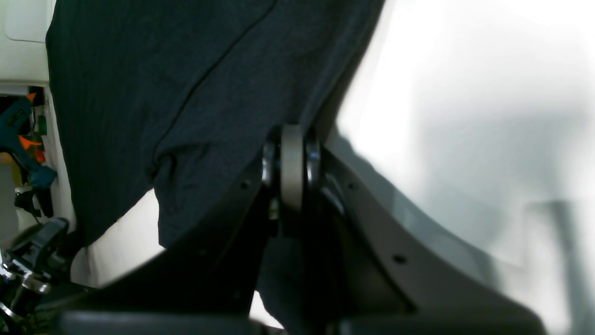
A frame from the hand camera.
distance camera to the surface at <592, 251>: 8.2 cm
